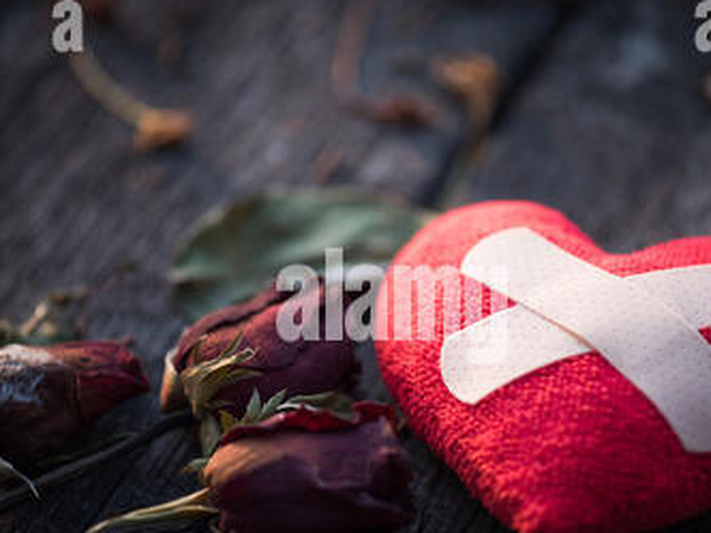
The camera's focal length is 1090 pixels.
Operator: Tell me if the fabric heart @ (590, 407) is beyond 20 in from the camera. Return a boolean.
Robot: False
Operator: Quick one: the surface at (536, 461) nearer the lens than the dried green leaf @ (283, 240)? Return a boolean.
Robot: True
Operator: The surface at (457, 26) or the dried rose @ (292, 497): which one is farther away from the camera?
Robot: Between the dried rose @ (292, 497) and the surface at (457, 26), the one that lies farther from the camera is the surface at (457, 26).
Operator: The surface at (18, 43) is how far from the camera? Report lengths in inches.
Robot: The distance between the lens and the surface at (18, 43) is 14.3 in.
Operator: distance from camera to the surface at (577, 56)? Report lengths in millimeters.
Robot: The surface at (577, 56) lies at roughly 356 mm from the camera.
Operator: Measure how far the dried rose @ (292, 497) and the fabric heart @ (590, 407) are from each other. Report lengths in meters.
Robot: The distance from the dried rose @ (292, 497) to the fabric heart @ (590, 407) is 0.061 m.
